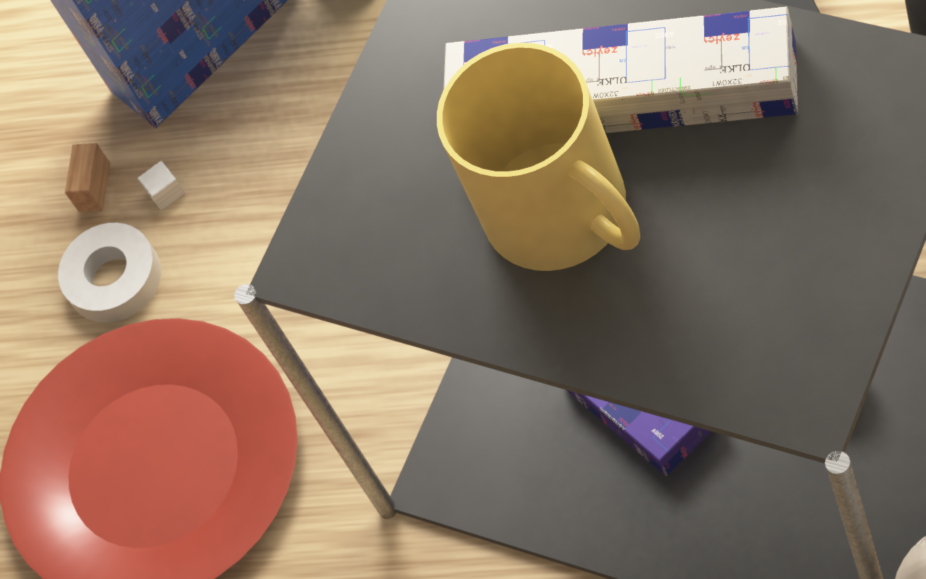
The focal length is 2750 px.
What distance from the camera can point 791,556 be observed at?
172.3cm

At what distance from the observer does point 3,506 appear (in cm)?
186.6

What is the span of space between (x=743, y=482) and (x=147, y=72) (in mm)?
530

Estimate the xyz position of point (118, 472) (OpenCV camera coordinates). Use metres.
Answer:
(-0.235, 0.125, 1.870)

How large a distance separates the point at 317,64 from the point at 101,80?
16.7 centimetres

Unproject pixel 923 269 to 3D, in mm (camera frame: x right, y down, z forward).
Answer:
(302, -13, 1801)

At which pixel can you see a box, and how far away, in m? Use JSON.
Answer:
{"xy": [674, 67], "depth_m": 1.506}

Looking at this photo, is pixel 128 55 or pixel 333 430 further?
pixel 128 55

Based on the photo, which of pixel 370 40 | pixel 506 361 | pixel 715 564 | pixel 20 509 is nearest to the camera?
pixel 506 361

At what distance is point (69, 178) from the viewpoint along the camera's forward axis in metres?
1.963

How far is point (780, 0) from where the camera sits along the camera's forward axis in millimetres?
1860

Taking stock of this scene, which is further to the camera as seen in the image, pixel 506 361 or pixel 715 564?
pixel 715 564

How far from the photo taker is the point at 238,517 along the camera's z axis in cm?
182.4

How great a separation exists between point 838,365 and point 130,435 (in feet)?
2.021

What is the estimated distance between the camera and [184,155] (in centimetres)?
198.5

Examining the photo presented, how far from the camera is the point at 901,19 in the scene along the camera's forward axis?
1894mm

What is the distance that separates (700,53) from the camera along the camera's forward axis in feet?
4.942

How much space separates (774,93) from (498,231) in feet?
0.553
